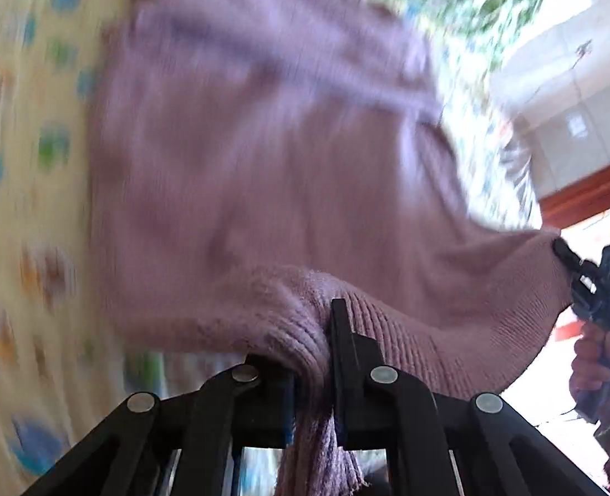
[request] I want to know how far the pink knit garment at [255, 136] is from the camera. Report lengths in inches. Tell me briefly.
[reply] The pink knit garment at [255, 136] sits about 9.9in away.
